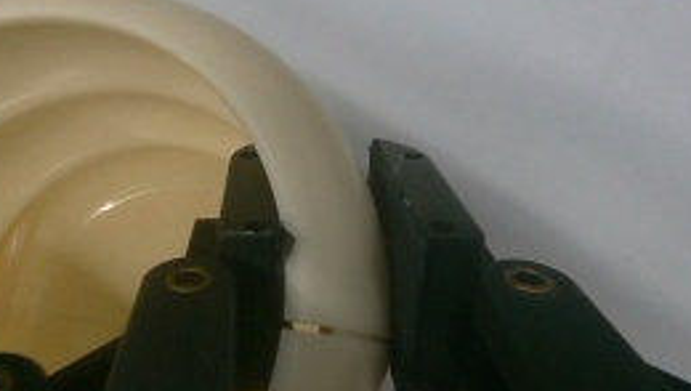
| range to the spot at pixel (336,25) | 19.9 cm. |
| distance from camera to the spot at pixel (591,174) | 18.2 cm. |
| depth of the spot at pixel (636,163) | 18.4 cm. |
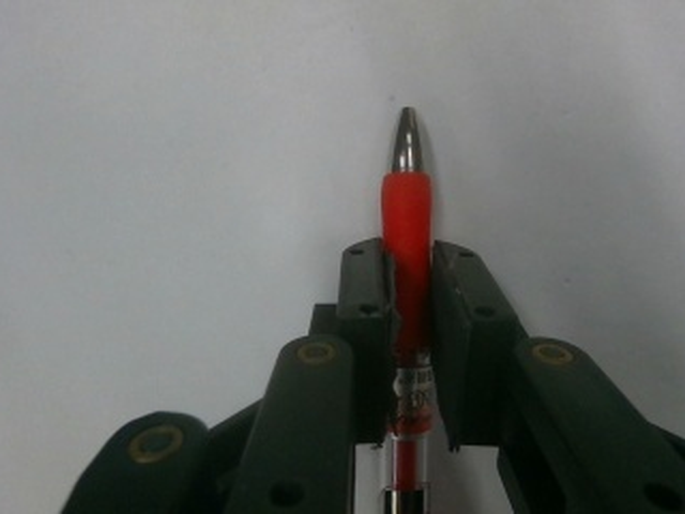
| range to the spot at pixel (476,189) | 11.3 cm. |
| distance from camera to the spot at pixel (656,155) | 11.0 cm. |
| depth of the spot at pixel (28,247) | 12.4 cm. |
